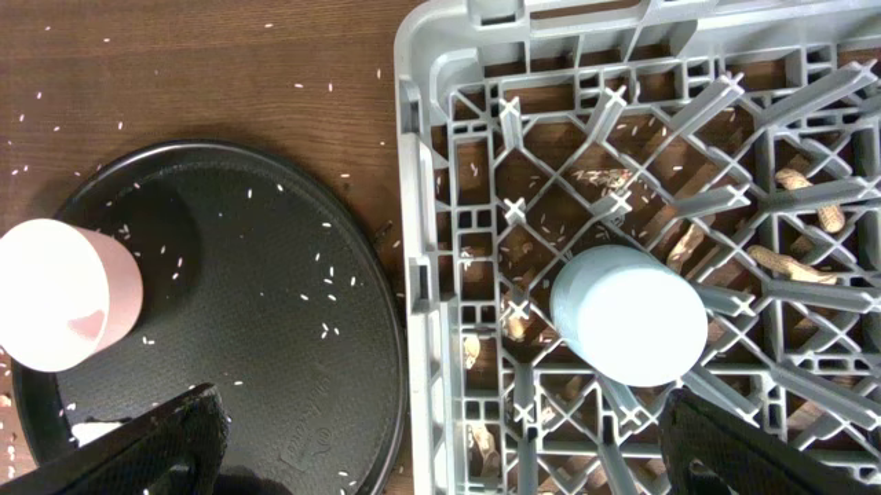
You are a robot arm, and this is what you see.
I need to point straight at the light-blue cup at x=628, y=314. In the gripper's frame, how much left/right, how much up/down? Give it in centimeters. right: 8.7, down: 4.2
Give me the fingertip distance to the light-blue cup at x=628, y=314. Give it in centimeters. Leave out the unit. 14.0
